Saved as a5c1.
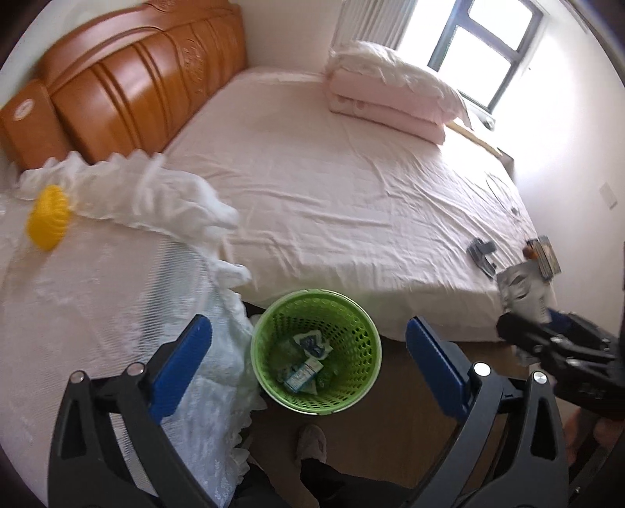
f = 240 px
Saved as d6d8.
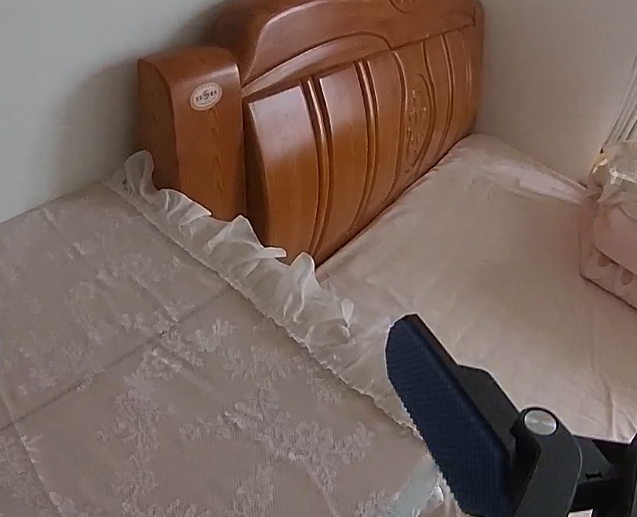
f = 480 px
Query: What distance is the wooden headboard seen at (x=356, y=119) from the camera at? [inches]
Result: approximately 37.4 inches
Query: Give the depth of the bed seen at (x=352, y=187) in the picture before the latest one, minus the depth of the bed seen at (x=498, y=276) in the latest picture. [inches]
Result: -17.8 inches
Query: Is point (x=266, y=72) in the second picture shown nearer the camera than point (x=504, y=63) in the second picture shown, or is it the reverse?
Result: point (x=266, y=72) in the second picture shown
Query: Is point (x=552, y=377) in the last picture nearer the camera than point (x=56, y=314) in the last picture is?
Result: no
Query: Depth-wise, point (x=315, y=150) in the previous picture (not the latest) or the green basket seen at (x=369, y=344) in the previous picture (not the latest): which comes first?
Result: the green basket seen at (x=369, y=344) in the previous picture (not the latest)
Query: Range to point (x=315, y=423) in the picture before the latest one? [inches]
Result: approximately 31.9 inches
